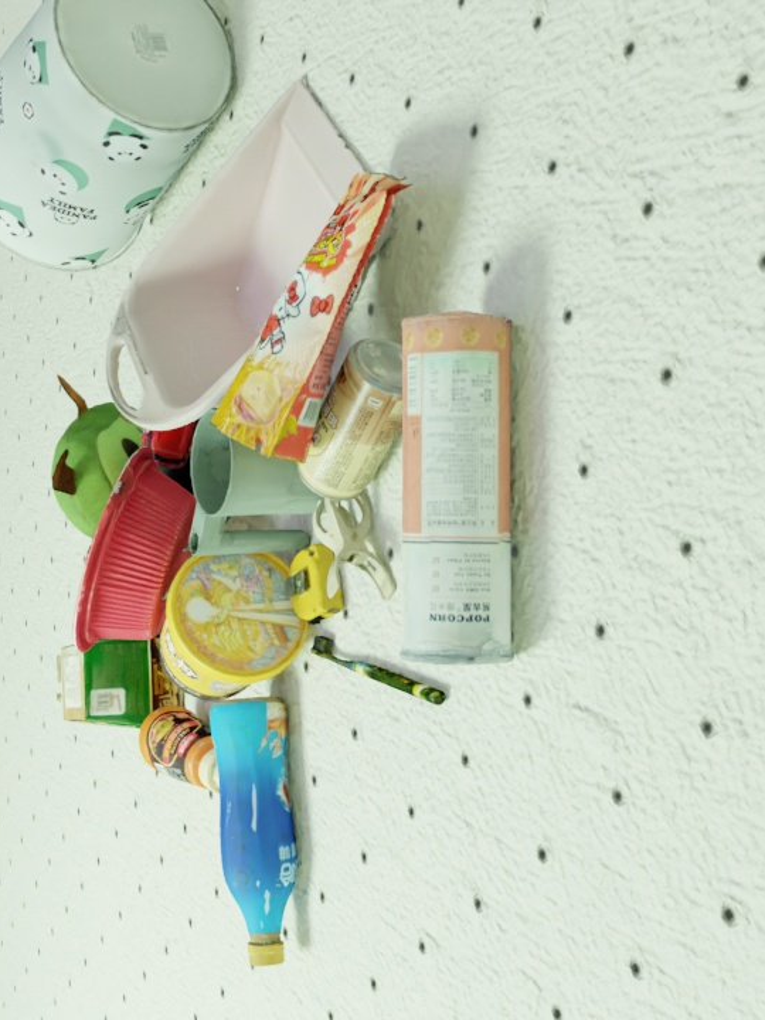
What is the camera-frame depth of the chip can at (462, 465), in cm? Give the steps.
Opposite edges: (458, 311), (456, 663)
Actual size parallel to the image plane ≈ 22.1 cm
Size in pixels = sqrt((458 - 456)^2 + (663 - 311)^2) = 352 px
Focal length ≈ 1300 px
Distance from the camera = focal length * actual size / size in pixels = 1300 * 22.1 / 352 = 81.6 cm
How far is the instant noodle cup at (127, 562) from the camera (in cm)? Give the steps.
Opposite edges: (153, 452), (83, 651)
Actual size parallel to the image plane ≈ 18.8 cm
Size in pixels = sqrt((153 - 83)^2 + (651 - 452)^2) = 211 px
Distance from the camera = focal length * actual size / size in pixels = 1300 * 18.8 / 211 = 115.8 cm
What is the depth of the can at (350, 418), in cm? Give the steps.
Opposite edges: (393, 342), (328, 499)
Actual size parallel to the image plane ≈ 12.3 cm
Size in pixels = sqrt((393 - 328)^2 + (499 - 342)^2) = 170 px
Distance from the camera = focal length * actual size / size in pixels = 1300 * 12.3 / 170 = 94.1 cm
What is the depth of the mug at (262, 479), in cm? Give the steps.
Opposite edges: (208, 417), (208, 554)
Actual size parallel to the image plane ≈ 10.9 cm
Size in pixels = 554 - 417 = 137 px
Distance from the camera = focal length * actual size / size in pixels = 1300 * 10.9 / 137 = 103.4 cm
